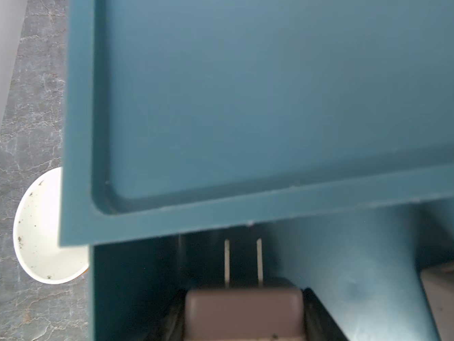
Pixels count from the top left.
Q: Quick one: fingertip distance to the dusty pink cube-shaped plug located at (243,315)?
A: 2.2 centimeters
